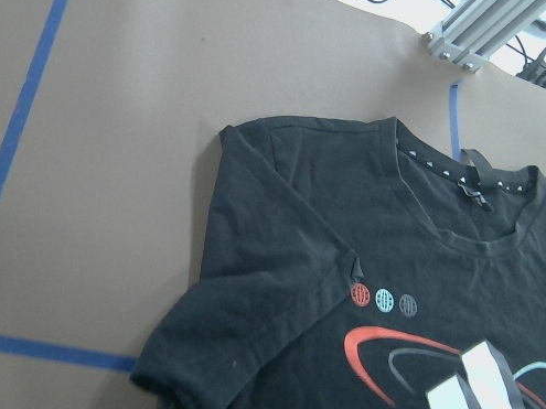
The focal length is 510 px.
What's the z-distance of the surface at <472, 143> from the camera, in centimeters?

Approximately 55 centimeters.

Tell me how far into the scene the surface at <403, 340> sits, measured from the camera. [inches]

Somewhere near 17 inches.

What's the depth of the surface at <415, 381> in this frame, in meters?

I'd say 0.41 meters.

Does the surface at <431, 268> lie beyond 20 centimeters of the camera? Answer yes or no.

Yes.

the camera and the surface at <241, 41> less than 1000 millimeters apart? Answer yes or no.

Yes.

